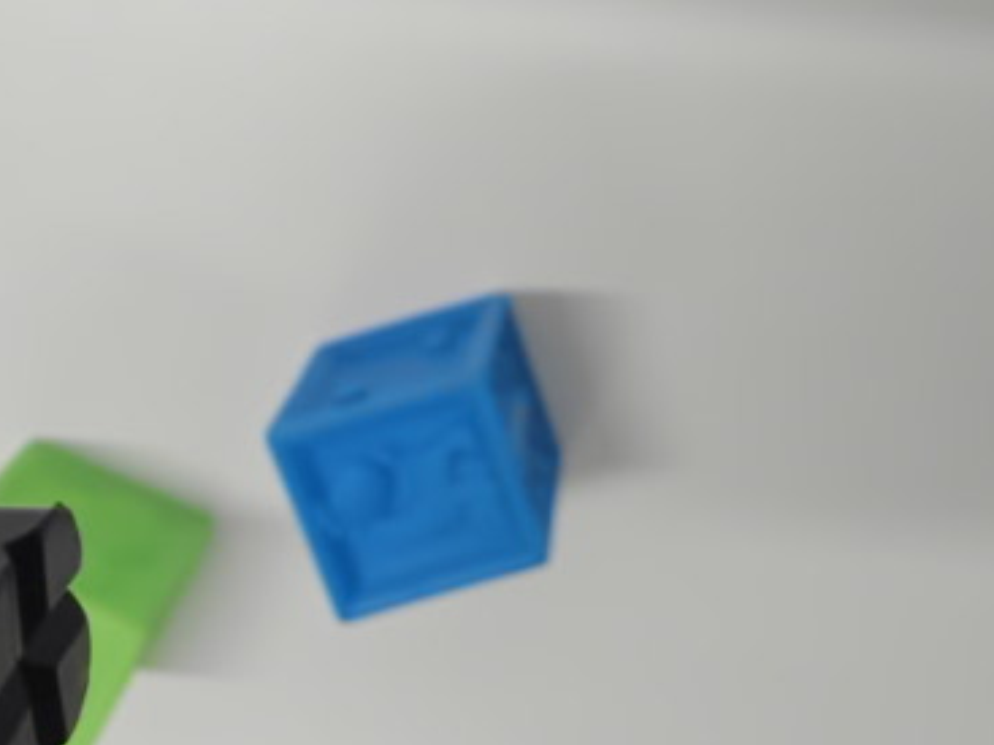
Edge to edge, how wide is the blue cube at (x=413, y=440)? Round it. About 7 centimeters
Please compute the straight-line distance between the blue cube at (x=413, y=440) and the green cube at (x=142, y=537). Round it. About 10 centimeters
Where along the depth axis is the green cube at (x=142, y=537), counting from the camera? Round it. About 36 centimeters
